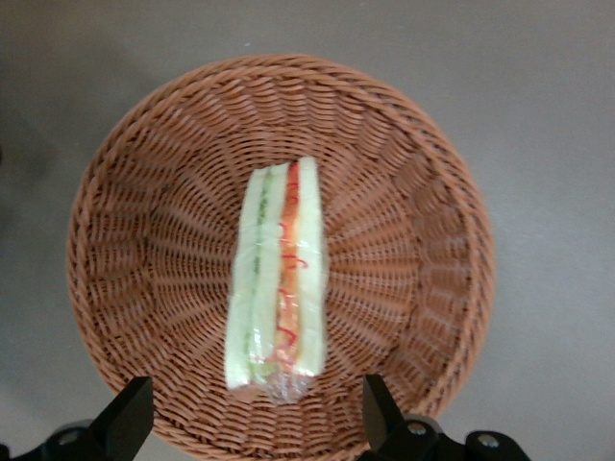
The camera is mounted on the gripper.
The sandwich at [277, 279] and the basket at [135, 221]: which of them is farther from the lens?
Answer:
basket
Does the surface at [410, 385] or the surface at [317, 327] sit farther from the camera?
Answer:
surface at [410, 385]
What is the distance between the basket at [135, 221] and the sandwich at [277, 279], measured point to point in centimetres? Round it. Just the number.
Answer:
15
Checking: how far is the surface at [245, 88] from my camera right now in centimetres? Round it. Just the number.
Answer:
24
What's the camera depth reading for the surface at [176, 192] in centimetres? Round it. Just the number.
Answer:
29
What distance is the surface at [475, 41] from the camera at in centimetres? Round it. Just the number.
Answer:
27
Is it more than 48 cm from the camera to the surface at [199, 224]? Return a boolean.
Answer:
False
